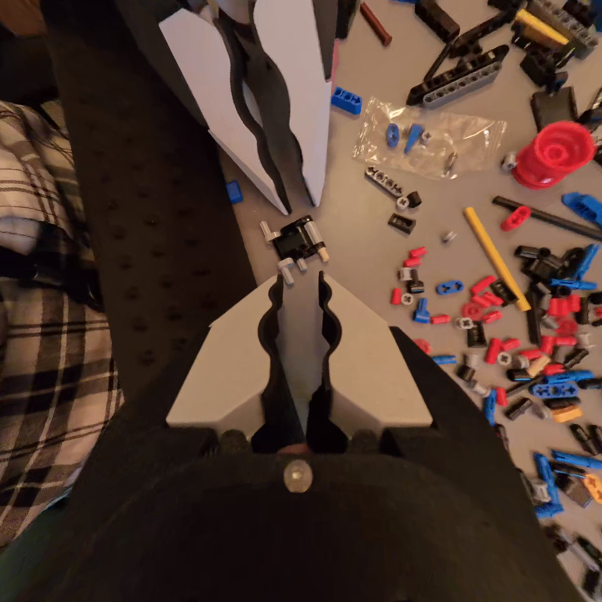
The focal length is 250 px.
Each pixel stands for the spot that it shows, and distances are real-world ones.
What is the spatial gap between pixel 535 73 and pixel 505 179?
7.5cm

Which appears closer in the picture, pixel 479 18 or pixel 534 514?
pixel 534 514

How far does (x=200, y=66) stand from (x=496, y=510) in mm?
186

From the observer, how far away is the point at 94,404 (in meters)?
0.174

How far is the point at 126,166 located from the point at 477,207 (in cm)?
23.8

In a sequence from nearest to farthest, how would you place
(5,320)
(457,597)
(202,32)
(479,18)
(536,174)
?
(457,597) → (202,32) → (5,320) → (536,174) → (479,18)

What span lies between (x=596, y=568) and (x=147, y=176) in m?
0.343

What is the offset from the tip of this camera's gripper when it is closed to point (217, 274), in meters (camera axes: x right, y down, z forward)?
(-0.053, -0.002, 0.006)

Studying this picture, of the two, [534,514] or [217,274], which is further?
[217,274]

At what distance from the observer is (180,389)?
0.070 m

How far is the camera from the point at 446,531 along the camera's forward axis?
0.043 meters

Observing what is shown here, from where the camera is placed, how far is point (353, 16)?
18.9cm

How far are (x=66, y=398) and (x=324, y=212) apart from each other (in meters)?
0.206

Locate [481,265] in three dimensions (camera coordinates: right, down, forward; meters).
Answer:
(0.116, -0.023, 0.162)

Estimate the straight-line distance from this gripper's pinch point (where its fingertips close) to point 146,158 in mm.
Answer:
136

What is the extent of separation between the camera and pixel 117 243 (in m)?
0.167

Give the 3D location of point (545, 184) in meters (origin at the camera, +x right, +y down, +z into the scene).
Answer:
(0.153, -0.073, 0.158)

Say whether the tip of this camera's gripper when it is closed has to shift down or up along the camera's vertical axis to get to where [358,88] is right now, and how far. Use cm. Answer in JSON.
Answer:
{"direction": "up", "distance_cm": 14.2}

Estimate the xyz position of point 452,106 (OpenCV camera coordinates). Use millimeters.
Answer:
(106, -137, 177)

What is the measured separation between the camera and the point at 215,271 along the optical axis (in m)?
0.159

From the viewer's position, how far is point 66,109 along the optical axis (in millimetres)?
184

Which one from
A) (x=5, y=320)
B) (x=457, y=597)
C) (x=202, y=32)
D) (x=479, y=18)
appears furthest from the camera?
(x=479, y=18)

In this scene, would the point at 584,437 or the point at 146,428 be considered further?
the point at 584,437

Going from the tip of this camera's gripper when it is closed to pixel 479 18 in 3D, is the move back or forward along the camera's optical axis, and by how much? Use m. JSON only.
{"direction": "forward", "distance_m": 0.031}

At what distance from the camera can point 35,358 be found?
0.143 metres

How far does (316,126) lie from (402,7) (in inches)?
6.22

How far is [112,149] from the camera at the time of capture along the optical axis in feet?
0.577
